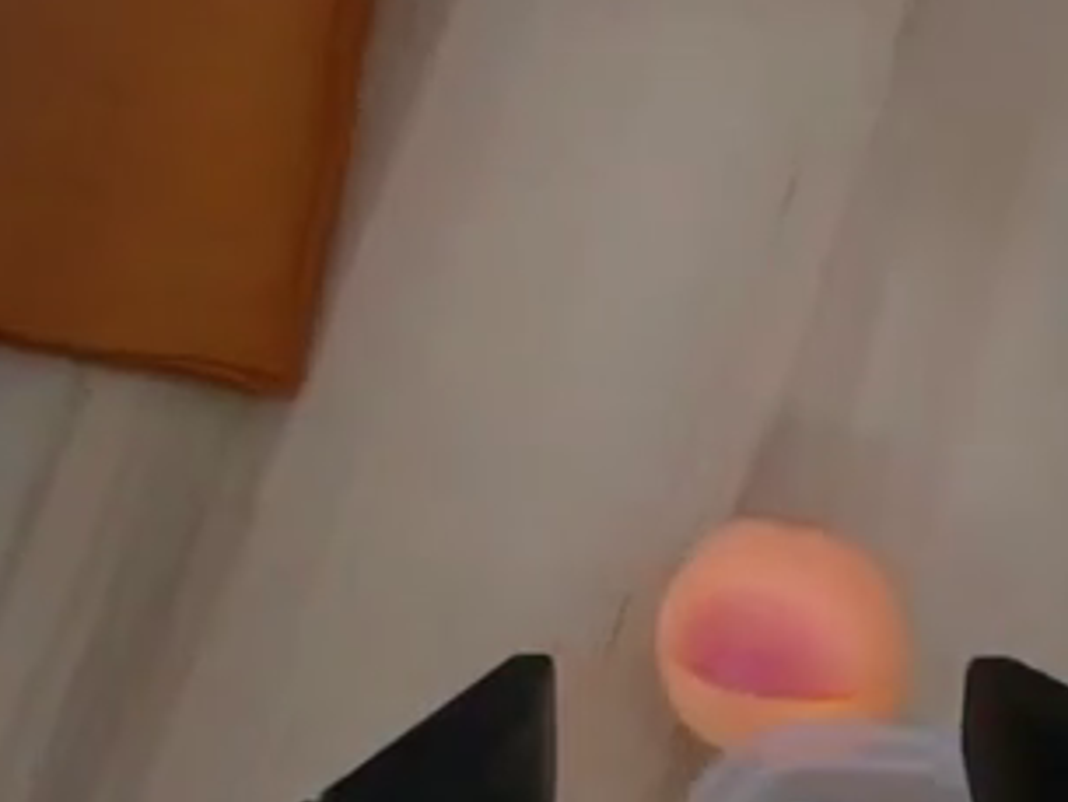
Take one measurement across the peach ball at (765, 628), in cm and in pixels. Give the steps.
True size ≈ 5.2 cm
Opposite edges: (657, 646), (903, 607)
Size in pixels = √((903 - 657)² + (646 - 607)²) = 249 px
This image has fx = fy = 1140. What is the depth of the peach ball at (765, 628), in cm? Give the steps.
Distance = focal length · true size / size in pixels = 1140 · 5.2 / 249 = 23.8 cm
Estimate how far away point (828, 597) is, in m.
0.229
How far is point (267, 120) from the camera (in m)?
0.270
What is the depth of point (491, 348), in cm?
27.7
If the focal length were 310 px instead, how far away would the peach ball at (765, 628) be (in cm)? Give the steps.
Distance = focal length · true size / size in pixels = 310 · 5.2 / 249 = 6.5 cm
